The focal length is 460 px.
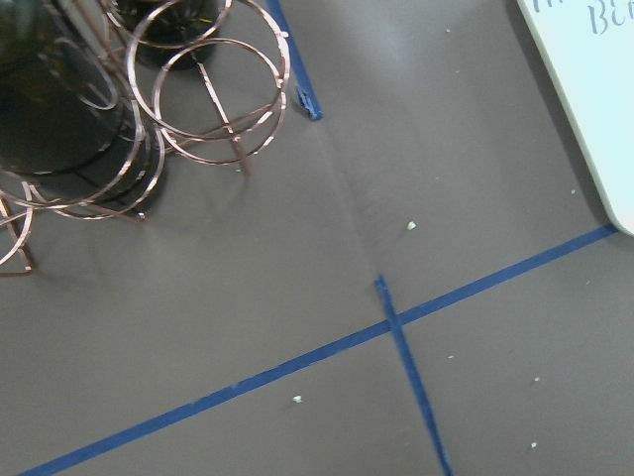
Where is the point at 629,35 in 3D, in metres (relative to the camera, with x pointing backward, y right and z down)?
(-0.413, 0.282, -0.186)

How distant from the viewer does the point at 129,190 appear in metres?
0.319

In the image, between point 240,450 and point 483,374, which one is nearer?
point 240,450

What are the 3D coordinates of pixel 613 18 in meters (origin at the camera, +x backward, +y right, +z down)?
(-0.412, 0.267, -0.200)

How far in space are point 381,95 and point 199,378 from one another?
0.881 feet

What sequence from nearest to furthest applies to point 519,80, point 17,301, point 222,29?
point 17,301
point 222,29
point 519,80

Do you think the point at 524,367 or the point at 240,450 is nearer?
the point at 240,450

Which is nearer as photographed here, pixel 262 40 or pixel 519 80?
pixel 262 40

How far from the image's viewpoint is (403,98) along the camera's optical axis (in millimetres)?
384

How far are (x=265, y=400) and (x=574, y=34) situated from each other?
41.0cm

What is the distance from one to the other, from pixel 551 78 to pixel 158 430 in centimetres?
43.4

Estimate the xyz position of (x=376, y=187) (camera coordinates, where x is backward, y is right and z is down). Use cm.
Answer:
(-37.7, 4.9, -4.3)

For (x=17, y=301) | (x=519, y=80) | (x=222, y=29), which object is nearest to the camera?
(x=17, y=301)

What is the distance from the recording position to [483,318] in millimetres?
381

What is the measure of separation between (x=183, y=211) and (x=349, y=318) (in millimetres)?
155

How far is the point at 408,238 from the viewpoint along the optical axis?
377 mm

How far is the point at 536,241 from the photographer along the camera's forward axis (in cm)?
39.1

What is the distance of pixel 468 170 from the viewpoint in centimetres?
38.7

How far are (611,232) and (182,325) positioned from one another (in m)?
0.369

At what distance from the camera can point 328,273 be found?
0.368 meters

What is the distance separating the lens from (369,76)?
38.2 cm

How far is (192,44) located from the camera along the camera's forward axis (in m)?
0.351

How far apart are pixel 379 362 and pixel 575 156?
0.246 meters
